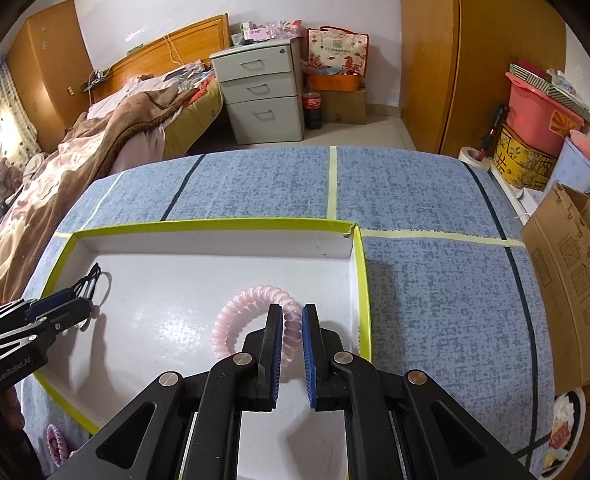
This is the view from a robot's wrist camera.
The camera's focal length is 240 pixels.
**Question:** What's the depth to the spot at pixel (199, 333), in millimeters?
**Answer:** 132

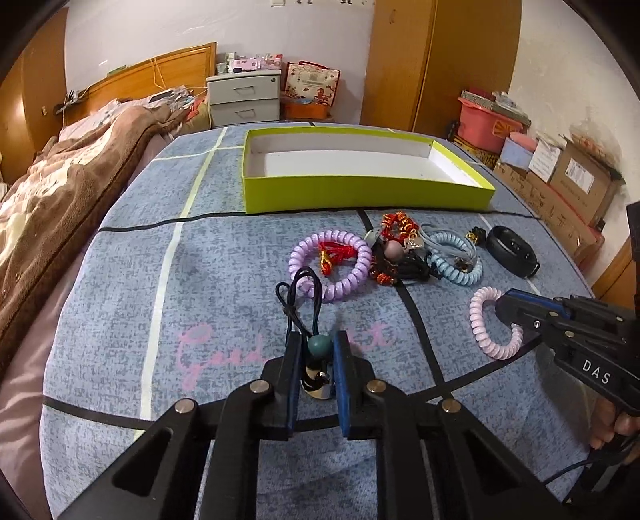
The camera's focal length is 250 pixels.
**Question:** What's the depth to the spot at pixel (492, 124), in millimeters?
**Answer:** 716

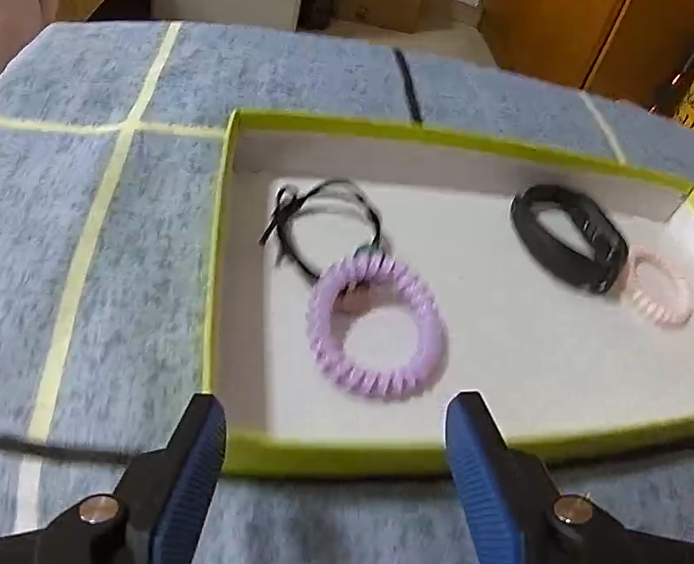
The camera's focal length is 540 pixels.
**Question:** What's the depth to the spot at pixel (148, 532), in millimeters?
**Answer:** 73

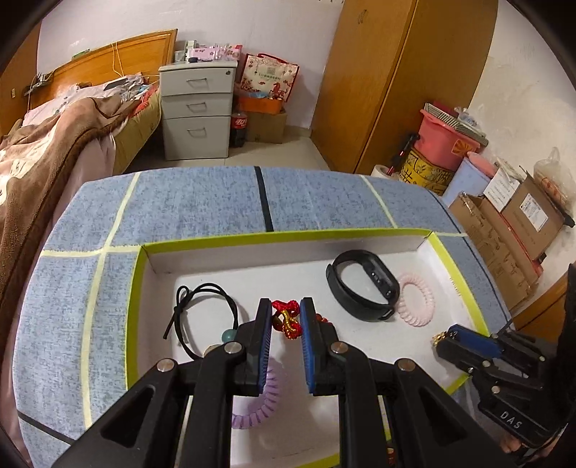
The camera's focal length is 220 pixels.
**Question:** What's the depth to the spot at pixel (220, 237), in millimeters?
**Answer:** 147

